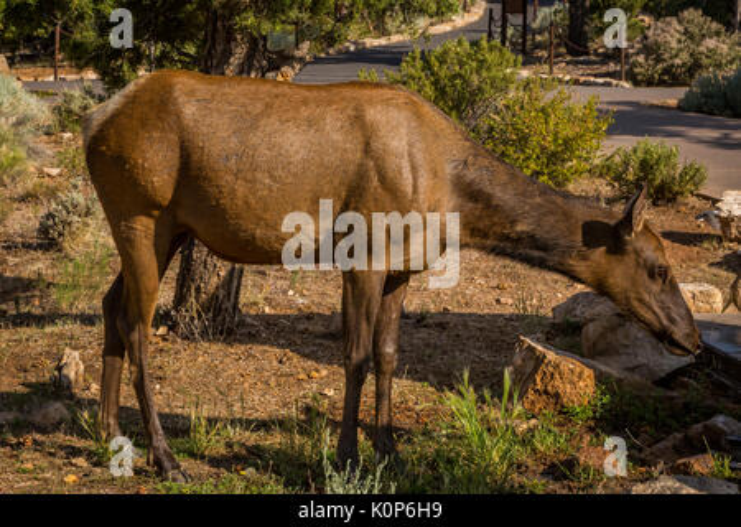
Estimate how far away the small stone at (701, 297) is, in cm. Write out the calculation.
Opposite edges: (684, 297), (723, 297)
True span ≈ 33.5 cm
Apparent span = 723 - 684 = 39 px
Focal length ≈ 930 px
Depth = focal length · true span / apparent span = 930 · 33.5 / 39 = 798.8 cm
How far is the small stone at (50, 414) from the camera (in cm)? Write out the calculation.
Opposite edges: (31, 420), (67, 409)
True span ≈ 25.0 cm
Apparent span = √((67 - 31)² + (420 - 409)²) = 38 px
Depth = focal length · true span / apparent span = 930 · 25.0 / 38 = 611.8 cm
